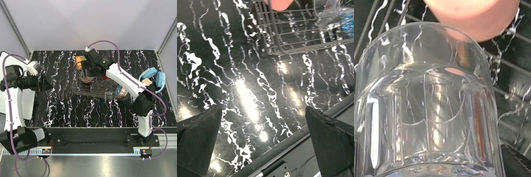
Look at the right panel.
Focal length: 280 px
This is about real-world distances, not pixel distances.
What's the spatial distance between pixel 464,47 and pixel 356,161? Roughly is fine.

76 mm.

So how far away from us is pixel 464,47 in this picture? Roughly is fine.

144 mm.

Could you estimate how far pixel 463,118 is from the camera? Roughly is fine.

111 mm.

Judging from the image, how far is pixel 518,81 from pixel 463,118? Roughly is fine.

227 mm.

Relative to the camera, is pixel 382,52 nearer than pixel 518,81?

Yes.

